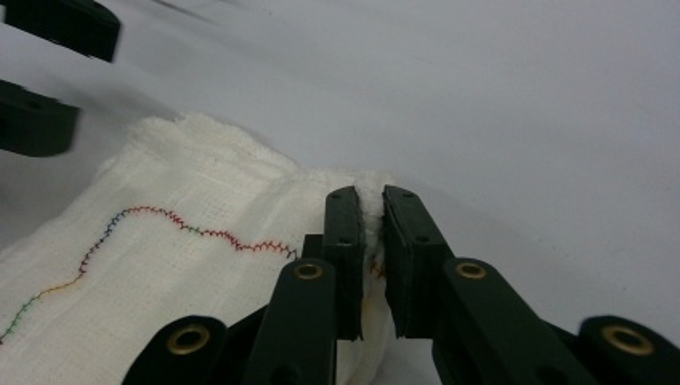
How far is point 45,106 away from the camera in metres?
0.113

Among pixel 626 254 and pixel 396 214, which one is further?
pixel 626 254

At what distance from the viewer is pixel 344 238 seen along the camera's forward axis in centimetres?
7.6

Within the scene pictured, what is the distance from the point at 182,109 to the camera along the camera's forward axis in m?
0.185

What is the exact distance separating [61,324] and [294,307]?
9.3 cm

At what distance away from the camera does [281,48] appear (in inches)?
7.99

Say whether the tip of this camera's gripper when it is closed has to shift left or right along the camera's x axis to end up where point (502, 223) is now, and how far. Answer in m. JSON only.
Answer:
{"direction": "right", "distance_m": 0.055}

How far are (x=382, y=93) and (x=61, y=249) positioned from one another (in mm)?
154

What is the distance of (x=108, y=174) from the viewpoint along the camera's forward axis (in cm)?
16.3

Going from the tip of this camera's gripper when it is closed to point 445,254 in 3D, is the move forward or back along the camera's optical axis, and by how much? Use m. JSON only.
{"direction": "back", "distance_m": 0.039}

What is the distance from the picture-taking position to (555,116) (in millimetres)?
158

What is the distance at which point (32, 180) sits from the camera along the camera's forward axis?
0.171m

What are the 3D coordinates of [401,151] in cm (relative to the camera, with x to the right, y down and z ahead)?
(2.8, -1.8, 15.7)

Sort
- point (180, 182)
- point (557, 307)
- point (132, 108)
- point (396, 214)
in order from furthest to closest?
point (132, 108)
point (180, 182)
point (557, 307)
point (396, 214)

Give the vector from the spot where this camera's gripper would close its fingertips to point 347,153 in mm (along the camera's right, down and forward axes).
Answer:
(-5, -24, 47)

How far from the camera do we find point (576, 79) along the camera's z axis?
168 mm

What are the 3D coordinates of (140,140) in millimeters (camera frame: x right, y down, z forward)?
(-96, -25, 167)

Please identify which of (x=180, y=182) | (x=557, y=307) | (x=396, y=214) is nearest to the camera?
(x=396, y=214)

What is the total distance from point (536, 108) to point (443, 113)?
43 mm

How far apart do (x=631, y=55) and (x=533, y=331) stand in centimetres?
19.0

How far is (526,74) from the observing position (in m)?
0.173

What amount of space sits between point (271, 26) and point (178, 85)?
0.068 metres

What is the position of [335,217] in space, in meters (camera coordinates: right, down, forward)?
(-0.001, 0.006, 0.084)

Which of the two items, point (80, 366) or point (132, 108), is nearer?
point (80, 366)

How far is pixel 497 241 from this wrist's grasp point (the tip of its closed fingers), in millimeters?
56

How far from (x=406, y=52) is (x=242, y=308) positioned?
6.23 inches

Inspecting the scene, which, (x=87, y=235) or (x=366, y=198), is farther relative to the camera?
(x=87, y=235)
